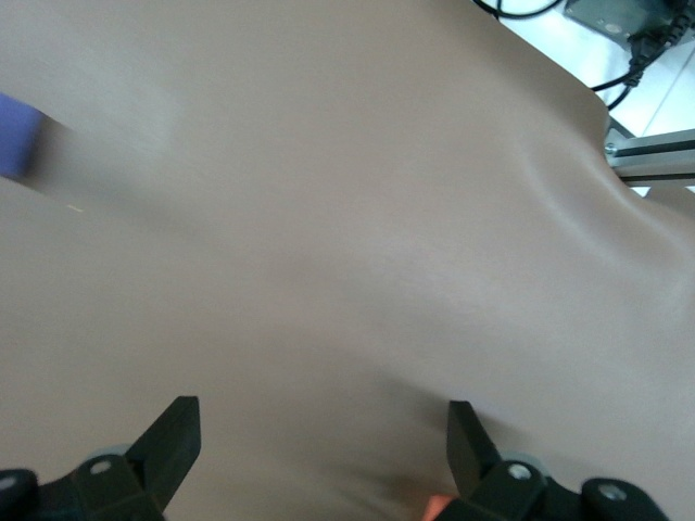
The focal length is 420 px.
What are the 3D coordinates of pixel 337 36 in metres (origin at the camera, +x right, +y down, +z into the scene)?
(-0.013, -0.209, 0.382)

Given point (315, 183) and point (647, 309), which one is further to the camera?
point (647, 309)

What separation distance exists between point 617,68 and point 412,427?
1.443ft

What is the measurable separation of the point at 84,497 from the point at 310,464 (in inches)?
15.06

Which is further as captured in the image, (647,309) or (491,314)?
(647,309)

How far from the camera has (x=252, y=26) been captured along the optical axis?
368 millimetres

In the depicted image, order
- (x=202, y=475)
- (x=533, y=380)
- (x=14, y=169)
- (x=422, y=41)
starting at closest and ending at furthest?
(x=14, y=169) → (x=422, y=41) → (x=202, y=475) → (x=533, y=380)

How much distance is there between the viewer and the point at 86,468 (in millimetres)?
103

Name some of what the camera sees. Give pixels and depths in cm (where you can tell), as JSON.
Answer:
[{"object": "metal frame rail", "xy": [652, 159], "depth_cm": 40.3}, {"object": "purple-blue cube", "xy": [14, 132]}]

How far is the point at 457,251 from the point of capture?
17.17 inches

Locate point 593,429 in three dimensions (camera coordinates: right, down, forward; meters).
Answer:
(0.292, 0.198, 0.503)

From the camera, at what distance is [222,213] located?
0.387 meters

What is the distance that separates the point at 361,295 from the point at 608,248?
28.5cm

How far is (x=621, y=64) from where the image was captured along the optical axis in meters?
0.440

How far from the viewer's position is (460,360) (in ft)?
1.498

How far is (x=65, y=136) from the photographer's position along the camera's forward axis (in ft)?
1.160

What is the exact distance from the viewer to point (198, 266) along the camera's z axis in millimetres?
391

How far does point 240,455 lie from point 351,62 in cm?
40.0
